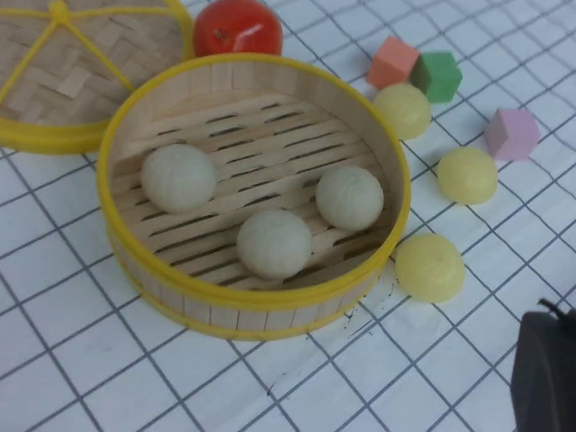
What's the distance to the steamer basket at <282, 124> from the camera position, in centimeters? 47
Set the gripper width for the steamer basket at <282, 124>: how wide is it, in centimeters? 21
